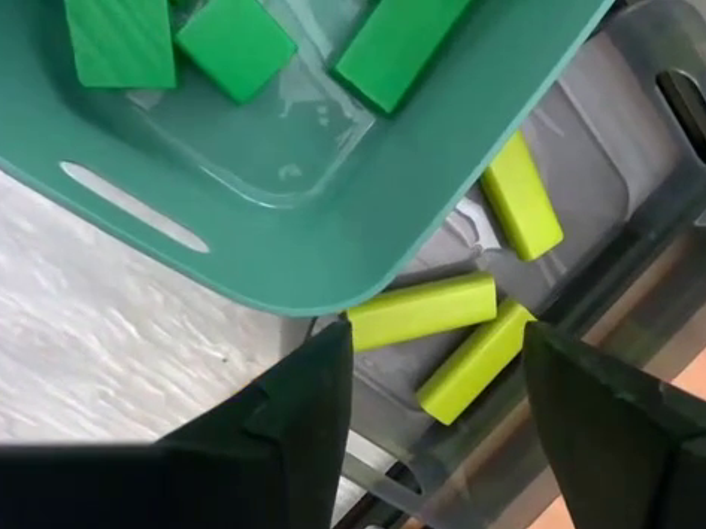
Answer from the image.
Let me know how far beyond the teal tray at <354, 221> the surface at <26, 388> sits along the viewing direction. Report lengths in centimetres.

By about 3 centimetres.

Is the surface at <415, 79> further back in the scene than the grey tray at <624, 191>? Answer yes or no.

No

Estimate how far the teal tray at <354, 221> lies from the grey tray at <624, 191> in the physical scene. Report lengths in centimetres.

Roughly 17 centimetres in a straight line.

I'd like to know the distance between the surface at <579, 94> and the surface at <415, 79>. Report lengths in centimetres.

About 10 centimetres.

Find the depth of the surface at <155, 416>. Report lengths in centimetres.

Depth: 25 centimetres.

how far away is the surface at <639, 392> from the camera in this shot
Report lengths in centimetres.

That's 7 centimetres.

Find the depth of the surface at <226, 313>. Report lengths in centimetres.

Estimated at 24 centimetres.

